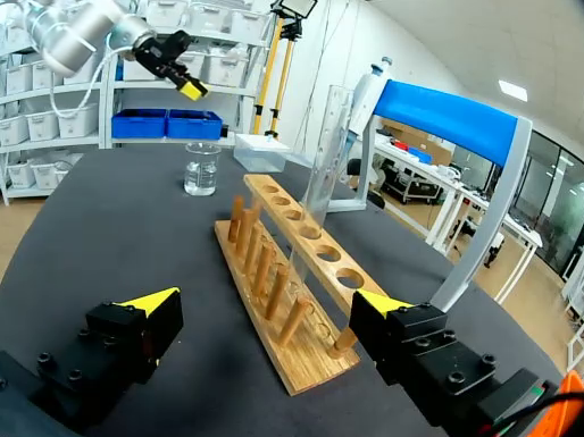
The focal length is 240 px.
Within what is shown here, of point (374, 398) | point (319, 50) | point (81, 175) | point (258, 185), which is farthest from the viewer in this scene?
point (319, 50)

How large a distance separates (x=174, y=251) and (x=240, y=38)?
1777 mm

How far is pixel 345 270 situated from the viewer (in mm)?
176

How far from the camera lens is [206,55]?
4.287 feet

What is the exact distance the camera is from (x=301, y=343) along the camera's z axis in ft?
0.611

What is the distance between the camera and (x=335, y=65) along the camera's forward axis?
240.7cm

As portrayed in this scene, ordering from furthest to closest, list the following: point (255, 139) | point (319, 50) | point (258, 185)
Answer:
1. point (319, 50)
2. point (255, 139)
3. point (258, 185)

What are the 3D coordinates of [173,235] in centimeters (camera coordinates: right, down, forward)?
(-15.7, 2.4, 29.1)

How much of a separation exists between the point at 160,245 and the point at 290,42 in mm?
2090

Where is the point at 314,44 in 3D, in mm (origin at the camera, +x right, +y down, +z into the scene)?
(295, -1905, 2136)

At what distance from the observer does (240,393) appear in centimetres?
14.5

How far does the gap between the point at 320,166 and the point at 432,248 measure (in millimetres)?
378

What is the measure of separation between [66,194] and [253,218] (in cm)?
36.6

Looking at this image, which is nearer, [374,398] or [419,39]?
[374,398]

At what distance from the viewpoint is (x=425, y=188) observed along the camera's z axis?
3195 millimetres

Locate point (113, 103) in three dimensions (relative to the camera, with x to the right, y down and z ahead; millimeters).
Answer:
(-1289, -837, 1236)

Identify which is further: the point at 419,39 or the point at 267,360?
the point at 419,39

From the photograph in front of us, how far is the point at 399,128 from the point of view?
295.7 centimetres

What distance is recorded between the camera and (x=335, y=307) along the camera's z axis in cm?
25.4

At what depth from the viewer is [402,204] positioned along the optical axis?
309.7cm

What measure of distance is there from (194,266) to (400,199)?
3.422 meters

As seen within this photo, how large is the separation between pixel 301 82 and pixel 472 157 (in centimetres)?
460.0

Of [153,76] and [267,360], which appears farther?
[153,76]
